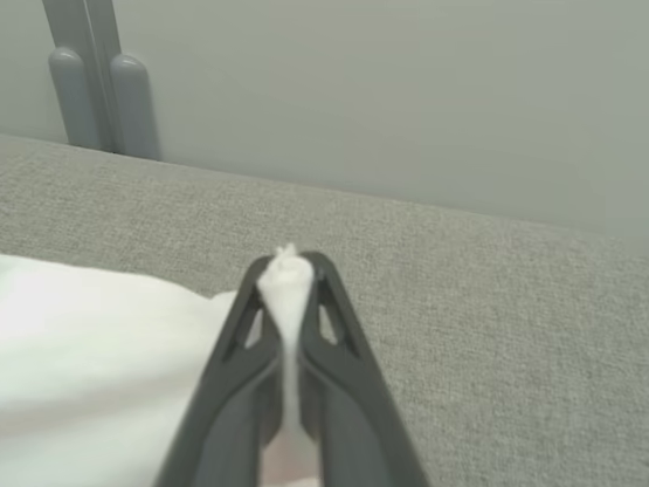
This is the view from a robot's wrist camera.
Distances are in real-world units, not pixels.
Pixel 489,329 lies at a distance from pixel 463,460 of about 6.0 centimetres.
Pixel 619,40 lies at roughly 53.1 centimetres from the camera.
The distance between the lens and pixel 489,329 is 24.3 centimetres.
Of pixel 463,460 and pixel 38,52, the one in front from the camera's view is pixel 463,460.
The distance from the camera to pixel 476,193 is 67.3 centimetres.
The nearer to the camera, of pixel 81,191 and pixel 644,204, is pixel 81,191.
